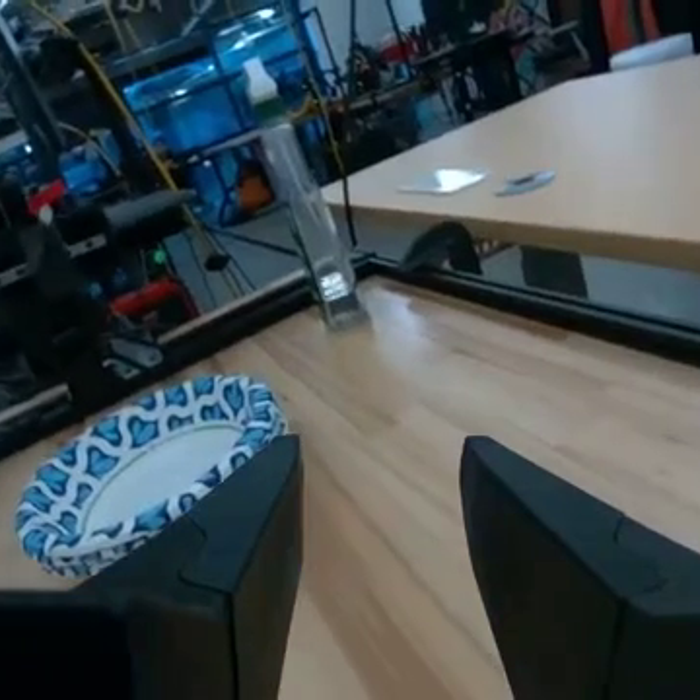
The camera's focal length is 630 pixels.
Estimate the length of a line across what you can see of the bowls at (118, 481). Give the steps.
True span ~ 18.3 cm
Edges: (24, 550), (259, 381)
Span in pixels = sqrt((259 - 24)**2 + (550 - 381)**2) = 289 px
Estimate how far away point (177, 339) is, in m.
0.776
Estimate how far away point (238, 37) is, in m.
5.024
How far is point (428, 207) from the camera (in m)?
0.865
